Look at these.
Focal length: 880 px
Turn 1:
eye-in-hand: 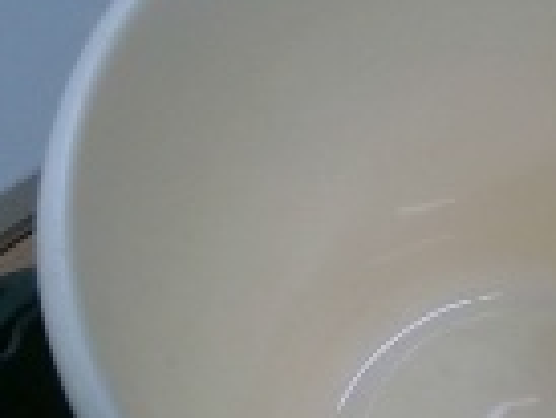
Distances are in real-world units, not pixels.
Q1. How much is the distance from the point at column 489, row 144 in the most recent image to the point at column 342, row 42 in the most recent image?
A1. 2.7 cm

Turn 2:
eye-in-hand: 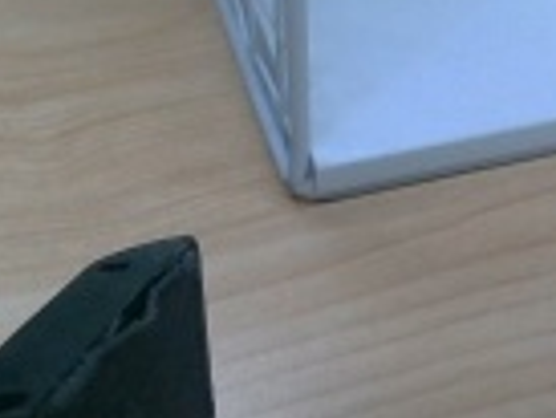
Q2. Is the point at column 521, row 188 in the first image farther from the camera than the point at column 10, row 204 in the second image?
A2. nope

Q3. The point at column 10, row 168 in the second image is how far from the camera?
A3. 23.1 cm

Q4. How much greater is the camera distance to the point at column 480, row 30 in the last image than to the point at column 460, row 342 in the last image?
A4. 4.5 cm

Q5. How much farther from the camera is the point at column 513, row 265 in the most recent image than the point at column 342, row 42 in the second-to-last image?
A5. 10.7 cm

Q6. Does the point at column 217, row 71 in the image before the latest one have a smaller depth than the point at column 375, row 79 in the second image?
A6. yep

